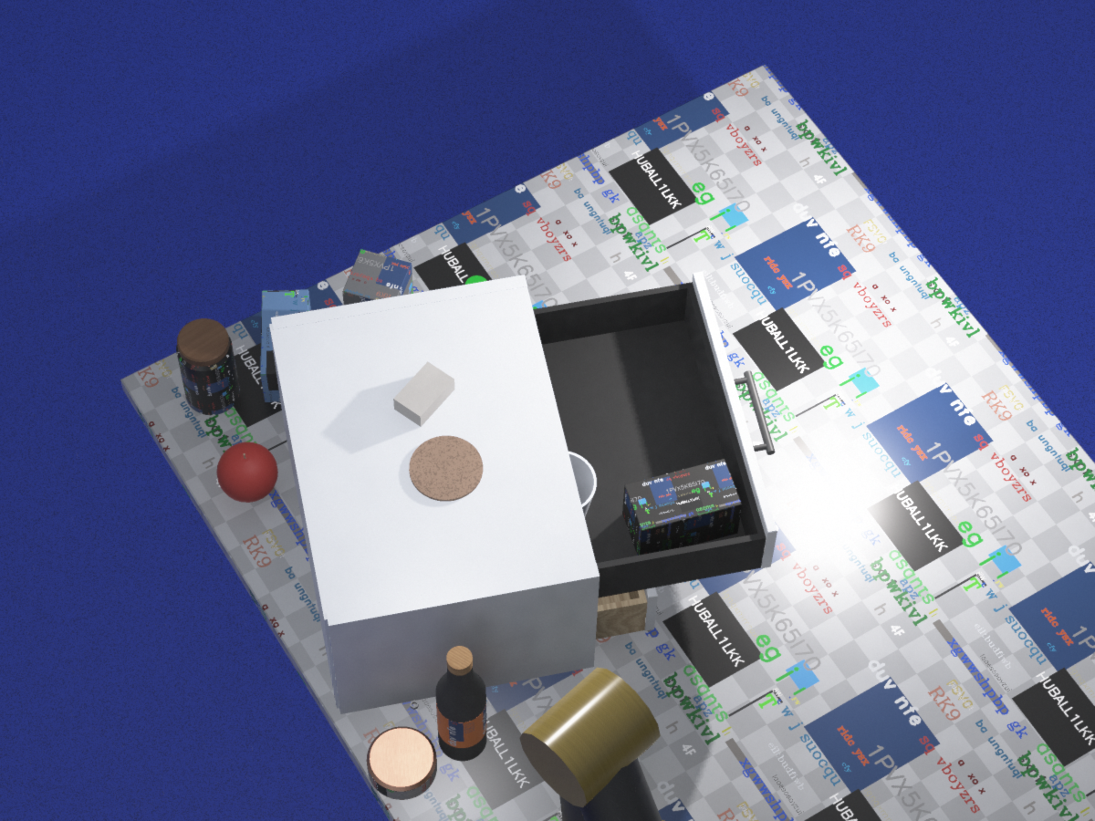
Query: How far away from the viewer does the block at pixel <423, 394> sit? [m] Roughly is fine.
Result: 3.1 m
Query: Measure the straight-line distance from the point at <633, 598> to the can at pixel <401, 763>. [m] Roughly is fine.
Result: 0.4 m
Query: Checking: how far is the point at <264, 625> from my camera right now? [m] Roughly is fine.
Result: 4.2 m
